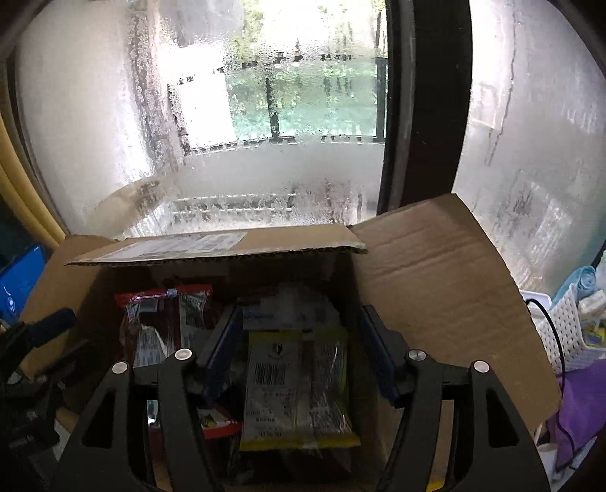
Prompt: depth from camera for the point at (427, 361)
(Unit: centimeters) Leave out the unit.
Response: 6.6

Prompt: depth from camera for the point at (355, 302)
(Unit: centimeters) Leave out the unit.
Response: 17.8

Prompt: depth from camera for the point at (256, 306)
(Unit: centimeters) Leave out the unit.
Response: 20.0

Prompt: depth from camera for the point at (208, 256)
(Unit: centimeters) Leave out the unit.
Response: 12.8

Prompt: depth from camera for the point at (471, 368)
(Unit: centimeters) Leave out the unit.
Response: 5.9

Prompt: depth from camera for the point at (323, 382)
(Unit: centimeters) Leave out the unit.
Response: 15.1

